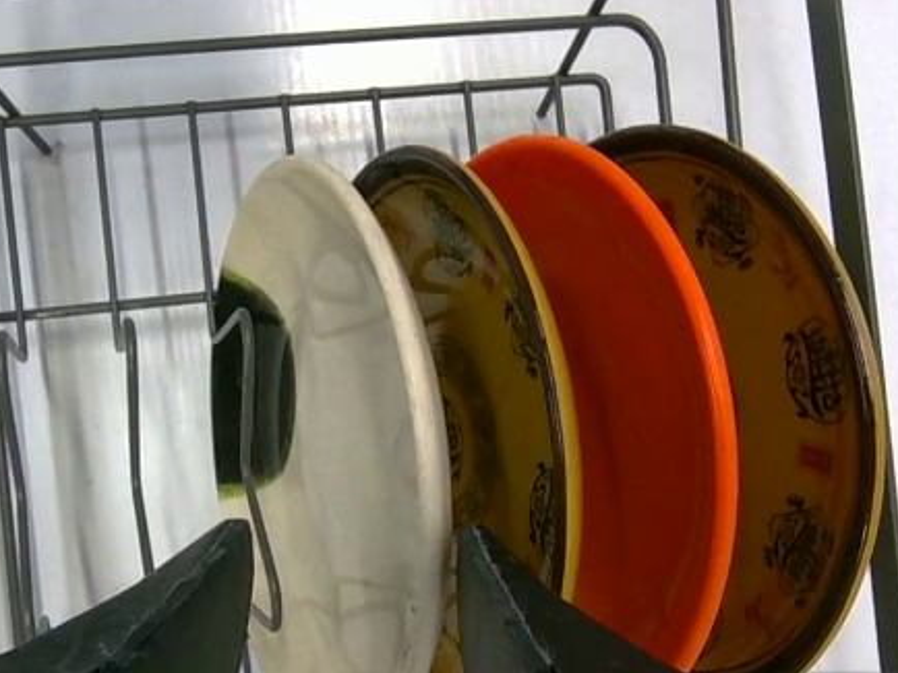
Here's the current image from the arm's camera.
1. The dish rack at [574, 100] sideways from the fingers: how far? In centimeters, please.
7.3 cm to the right
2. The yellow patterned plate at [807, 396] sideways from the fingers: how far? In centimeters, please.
9.2 cm to the right
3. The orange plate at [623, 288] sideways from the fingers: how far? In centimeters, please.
5.4 cm to the right
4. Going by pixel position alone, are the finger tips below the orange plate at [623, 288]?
yes
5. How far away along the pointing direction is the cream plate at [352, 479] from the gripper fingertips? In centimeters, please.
approximately 2.3 cm
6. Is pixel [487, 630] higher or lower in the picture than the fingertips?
lower
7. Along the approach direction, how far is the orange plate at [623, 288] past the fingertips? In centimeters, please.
approximately 4.7 cm
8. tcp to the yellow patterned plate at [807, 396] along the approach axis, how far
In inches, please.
approximately 1.2 in
